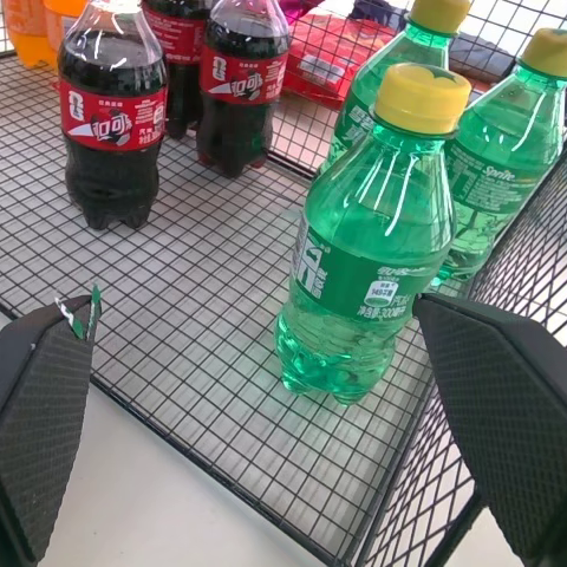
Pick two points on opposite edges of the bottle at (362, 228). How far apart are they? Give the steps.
Actual span ≈ 5.7 cm
Edge pixels: (303, 214), (447, 249)
Span in the image = √((447 − 303)² + (249 − 214)²) = 148 px
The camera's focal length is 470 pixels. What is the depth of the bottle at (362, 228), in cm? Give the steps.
Depth = focal length × actual span / span in the image = 470 × 5.7 / 148 = 18.1 cm
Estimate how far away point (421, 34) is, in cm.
25.7
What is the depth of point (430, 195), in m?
0.173
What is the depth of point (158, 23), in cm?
33.7
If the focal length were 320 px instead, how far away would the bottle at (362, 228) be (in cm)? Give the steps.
Depth = focal length × actual span / span in the image = 320 × 5.7 / 148 = 12.3 cm
